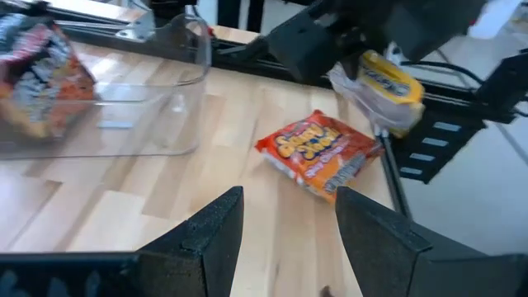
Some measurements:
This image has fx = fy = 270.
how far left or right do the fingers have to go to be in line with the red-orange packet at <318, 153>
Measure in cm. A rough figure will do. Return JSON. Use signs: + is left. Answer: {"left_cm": -5}
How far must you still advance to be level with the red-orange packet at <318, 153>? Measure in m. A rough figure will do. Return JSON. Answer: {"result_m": 0.19}
